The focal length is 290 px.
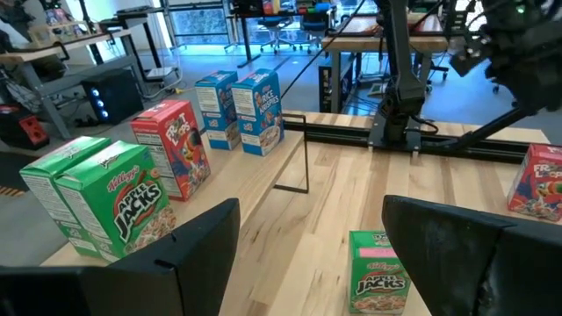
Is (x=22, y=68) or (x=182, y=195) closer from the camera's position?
(x=182, y=195)

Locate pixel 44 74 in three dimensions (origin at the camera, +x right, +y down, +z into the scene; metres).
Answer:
(-2.212, -0.801, 2.597)

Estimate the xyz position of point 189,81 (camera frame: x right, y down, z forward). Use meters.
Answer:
(-1.249, -1.053, 3.749)

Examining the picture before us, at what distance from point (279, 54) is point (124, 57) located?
7.487ft

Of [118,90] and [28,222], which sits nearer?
[28,222]

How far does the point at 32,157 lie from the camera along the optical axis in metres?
2.561

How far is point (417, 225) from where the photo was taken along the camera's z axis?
8.2 cm

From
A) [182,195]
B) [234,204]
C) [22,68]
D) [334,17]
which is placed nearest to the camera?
[234,204]

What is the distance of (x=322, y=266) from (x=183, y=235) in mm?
427

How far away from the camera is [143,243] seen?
29.5 cm

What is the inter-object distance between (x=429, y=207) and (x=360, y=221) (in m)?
0.478

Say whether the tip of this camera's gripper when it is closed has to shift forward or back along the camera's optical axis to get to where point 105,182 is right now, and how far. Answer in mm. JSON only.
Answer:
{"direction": "forward", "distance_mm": 141}

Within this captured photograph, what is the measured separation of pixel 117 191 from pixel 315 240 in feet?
1.134

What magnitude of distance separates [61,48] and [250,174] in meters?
2.988

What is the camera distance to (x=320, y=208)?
0.578 m

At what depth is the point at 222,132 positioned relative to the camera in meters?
0.483

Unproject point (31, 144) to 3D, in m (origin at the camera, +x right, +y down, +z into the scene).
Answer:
(-2.313, -0.150, 2.574)

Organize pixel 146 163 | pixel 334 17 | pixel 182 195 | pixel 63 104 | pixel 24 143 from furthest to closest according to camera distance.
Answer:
1. pixel 334 17
2. pixel 63 104
3. pixel 24 143
4. pixel 182 195
5. pixel 146 163

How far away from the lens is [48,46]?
243.6 cm

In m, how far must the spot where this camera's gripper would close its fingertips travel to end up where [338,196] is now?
0.510

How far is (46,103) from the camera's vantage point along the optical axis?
100.69 inches

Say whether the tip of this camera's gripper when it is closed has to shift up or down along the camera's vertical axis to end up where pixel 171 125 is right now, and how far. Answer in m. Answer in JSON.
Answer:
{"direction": "up", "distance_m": 0.062}

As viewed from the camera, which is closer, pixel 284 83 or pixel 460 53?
pixel 460 53

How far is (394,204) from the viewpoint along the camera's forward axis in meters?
0.094

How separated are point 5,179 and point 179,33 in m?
3.555

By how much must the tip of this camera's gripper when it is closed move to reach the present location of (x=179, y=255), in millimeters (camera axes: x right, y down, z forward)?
(-33, 2, -46)

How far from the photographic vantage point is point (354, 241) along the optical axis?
1.132ft
